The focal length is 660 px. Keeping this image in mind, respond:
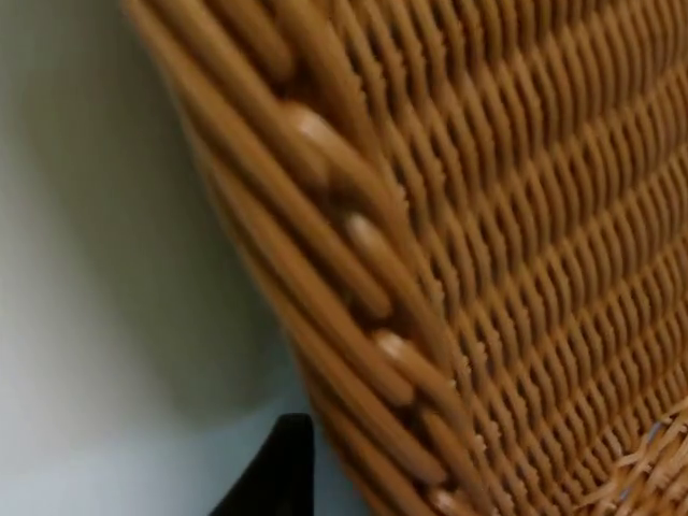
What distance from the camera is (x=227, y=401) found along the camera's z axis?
0.153 metres

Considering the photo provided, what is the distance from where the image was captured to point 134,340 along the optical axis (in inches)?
5.36

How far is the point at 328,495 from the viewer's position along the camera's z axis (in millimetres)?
163

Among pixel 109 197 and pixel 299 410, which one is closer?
pixel 109 197

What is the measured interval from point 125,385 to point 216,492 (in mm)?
38

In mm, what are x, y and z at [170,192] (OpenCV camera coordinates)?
(-36, -16, 134)

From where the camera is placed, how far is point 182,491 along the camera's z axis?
5.96 inches

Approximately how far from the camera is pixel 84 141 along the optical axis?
0.123 metres

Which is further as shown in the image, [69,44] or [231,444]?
[231,444]

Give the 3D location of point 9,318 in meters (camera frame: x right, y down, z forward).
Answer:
(-0.061, 0.009, 0.121)

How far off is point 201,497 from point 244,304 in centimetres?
4.7

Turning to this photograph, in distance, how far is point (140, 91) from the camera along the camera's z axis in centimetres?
12.6

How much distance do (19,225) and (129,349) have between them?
0.033 m

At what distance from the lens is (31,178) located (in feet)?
0.389

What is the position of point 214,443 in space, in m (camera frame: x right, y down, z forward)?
(-0.031, 0.040, 0.154)

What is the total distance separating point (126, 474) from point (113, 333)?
1.26 inches

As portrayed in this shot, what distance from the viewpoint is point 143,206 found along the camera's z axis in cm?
13.2

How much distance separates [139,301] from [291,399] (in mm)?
48

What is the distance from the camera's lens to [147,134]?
0.423 feet

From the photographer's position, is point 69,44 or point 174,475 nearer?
point 69,44

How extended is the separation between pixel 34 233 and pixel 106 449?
4.8 cm
